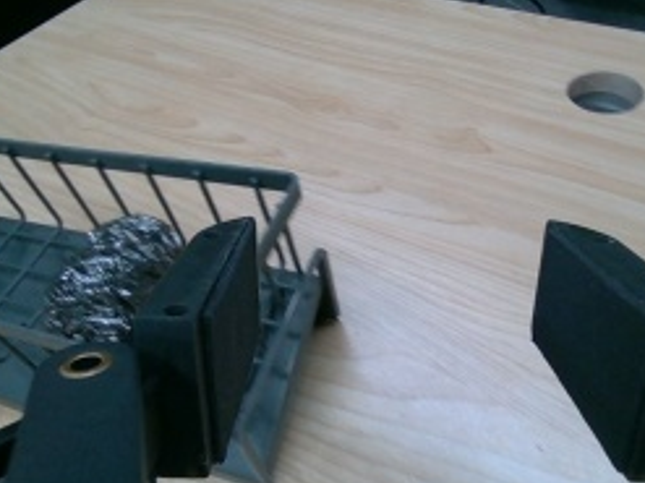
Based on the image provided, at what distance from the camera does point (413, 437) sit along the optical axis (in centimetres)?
24.9

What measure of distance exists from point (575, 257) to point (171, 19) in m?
0.564

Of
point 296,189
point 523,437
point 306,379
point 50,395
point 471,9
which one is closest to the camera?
point 50,395

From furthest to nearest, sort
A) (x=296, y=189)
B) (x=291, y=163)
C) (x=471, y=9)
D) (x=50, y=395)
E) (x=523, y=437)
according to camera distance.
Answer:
1. (x=471, y=9)
2. (x=291, y=163)
3. (x=523, y=437)
4. (x=296, y=189)
5. (x=50, y=395)

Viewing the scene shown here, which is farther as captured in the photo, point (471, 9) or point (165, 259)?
point (471, 9)

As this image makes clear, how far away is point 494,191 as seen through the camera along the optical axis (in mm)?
340

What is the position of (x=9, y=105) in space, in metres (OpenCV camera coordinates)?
(-0.273, -0.119, 0.509)

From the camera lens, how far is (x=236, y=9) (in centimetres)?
56.2

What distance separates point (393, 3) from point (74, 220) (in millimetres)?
334

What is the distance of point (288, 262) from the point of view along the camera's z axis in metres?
0.320

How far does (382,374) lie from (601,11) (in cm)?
179.5

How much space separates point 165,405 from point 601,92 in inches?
15.73

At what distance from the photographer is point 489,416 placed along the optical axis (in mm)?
249

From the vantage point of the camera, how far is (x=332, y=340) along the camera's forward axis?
0.951 feet

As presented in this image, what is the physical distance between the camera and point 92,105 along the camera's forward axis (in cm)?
48.6

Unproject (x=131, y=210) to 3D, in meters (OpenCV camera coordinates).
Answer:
(-0.128, -0.021, 0.388)

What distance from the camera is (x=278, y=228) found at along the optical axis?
212mm

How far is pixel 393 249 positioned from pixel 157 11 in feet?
1.352

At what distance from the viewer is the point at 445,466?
239 mm

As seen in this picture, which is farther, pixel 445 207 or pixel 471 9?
pixel 471 9

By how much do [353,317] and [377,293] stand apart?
19 mm

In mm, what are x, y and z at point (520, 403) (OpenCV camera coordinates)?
(89, 73, 250)

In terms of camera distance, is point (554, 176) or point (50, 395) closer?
point (50, 395)
